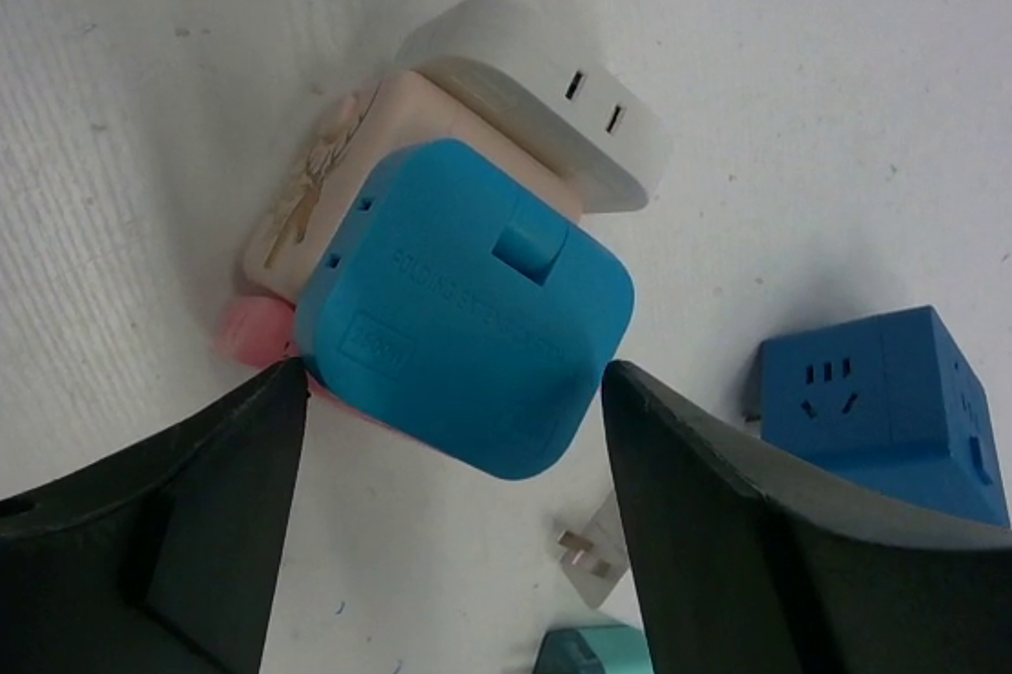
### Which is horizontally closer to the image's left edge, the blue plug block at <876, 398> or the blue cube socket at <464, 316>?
The blue cube socket

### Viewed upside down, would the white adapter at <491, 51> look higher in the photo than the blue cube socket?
No

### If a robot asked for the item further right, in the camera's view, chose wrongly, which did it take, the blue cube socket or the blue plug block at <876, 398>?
The blue cube socket

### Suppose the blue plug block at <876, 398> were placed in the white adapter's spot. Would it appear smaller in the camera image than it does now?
No

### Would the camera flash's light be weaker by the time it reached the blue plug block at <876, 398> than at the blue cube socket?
Yes

